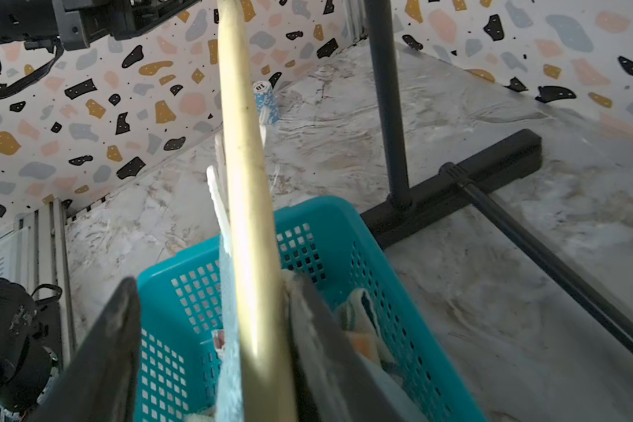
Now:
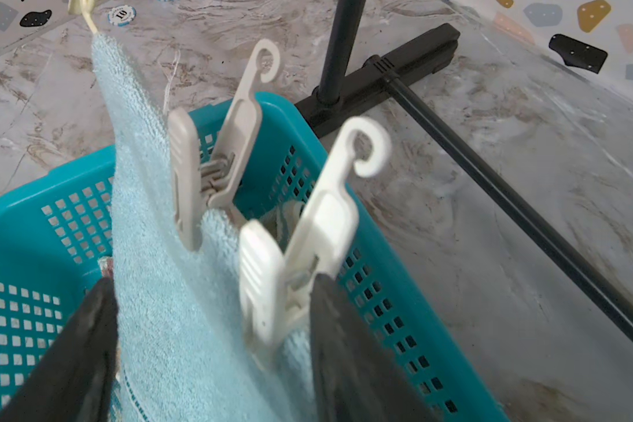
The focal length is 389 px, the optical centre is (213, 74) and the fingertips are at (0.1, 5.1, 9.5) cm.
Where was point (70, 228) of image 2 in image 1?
[190, 300]
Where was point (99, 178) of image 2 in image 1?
[208, 260]
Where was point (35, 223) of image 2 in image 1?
[166, 292]
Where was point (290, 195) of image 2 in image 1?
[363, 286]
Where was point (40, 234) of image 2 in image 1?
[169, 301]
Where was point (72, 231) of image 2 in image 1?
[191, 302]
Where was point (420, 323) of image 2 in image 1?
[451, 390]
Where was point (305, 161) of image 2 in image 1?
[364, 254]
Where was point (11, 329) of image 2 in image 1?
[151, 373]
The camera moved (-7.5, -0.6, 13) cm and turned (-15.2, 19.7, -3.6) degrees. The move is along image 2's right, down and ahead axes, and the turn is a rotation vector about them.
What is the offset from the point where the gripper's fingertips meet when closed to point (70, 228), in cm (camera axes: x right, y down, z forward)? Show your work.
Match in image 1: (190, 300)
Lens distortion: small, but non-square pixels can throw off triangulation
Depth ≈ 31.7 cm
Right of the camera ≈ -11.7 cm
Down from the camera ≈ 11.7 cm
From the fingertips = (right, down, depth) − fingertips = (-11.7, 11.7, 31.7) − (0.1, 5.1, 9.5) = (-11.8, 6.6, 22.2) cm
If I closed now, would that point be between the fingertips? no
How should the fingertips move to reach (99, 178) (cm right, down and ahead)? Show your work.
Match in image 1: (208, 260)
Lens distortion: small
Corrected for the turn = (208, 260) rotated by (15.2, -19.7, 3.6) degrees = (65, 148)
Parallax in x = 65 − 99 = -34 px
Pixels from centre = 65 − 213 = -148 px
Depth = (focal length × move right − pixels from centre × move ahead) / parallax = (389 × (-7.5) − (-148) × 13) / (-34) = (-2917.5 − (-1924)) / (-34) = -993.5 / (-34) = 29.2 cm
Right of the camera ≈ -8.5 cm
Down from the camera ≈ 7.3 cm
From the fingertips = (right, down, depth) − fingertips = (-8.5, 7.3, 29.2) − (0.1, 5.1, 9.5) = (-8.6, 2.2, 19.7) cm
If I closed now, would that point be between the fingertips? no
